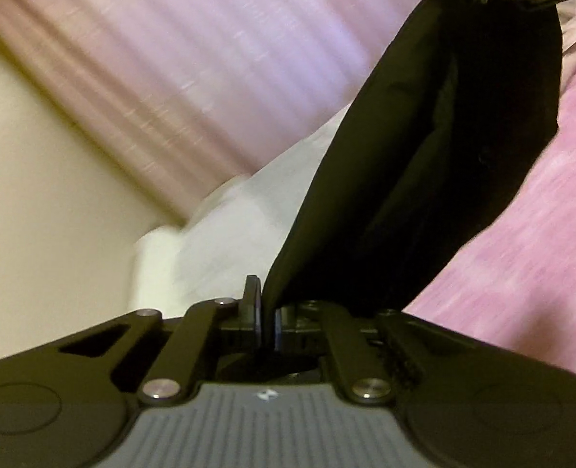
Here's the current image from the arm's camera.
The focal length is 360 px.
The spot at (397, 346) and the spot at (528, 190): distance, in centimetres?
75 cm
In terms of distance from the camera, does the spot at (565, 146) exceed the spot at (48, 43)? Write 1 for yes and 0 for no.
0
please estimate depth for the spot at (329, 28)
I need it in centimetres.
143 cm
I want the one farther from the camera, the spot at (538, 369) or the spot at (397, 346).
The spot at (397, 346)
